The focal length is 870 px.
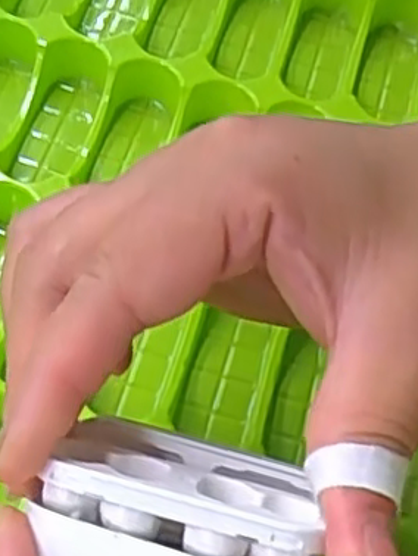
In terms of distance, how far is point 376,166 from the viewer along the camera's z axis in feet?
0.66

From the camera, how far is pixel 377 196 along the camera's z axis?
0.20 metres

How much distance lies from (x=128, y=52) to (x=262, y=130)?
17.2cm

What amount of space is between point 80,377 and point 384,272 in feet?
0.23

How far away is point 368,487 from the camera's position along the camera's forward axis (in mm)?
179

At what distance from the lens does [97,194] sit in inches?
8.05

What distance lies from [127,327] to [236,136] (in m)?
0.05

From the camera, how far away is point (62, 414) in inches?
7.09

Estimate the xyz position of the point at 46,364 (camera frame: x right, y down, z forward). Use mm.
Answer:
(-34, 18, 180)

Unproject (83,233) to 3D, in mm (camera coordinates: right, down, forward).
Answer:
(-29, -10, 199)

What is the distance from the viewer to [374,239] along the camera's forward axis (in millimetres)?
194

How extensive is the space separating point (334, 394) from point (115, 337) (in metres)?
0.05

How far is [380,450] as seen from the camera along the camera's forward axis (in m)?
0.18

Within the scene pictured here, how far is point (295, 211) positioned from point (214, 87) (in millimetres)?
176

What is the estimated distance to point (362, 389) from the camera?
7.36 inches

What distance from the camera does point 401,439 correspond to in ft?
0.61

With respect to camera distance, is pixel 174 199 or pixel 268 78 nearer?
pixel 174 199

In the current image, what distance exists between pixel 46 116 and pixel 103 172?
3.6cm

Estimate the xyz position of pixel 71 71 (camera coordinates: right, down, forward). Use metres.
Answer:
(-0.058, -0.088, 0.362)
